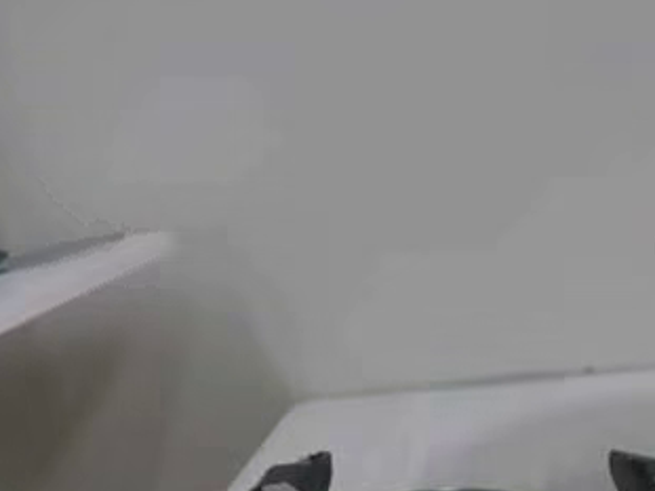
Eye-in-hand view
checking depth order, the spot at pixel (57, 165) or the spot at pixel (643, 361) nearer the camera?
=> The spot at pixel (643, 361)
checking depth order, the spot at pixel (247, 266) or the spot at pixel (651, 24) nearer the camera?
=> The spot at pixel (651, 24)
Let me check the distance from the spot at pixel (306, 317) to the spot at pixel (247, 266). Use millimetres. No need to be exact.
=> 82 millimetres
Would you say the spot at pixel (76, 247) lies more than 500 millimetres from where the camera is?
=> Yes
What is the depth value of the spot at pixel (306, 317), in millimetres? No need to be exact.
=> 750 millimetres
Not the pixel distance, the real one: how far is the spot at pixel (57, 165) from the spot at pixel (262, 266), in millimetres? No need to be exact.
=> 242 millimetres
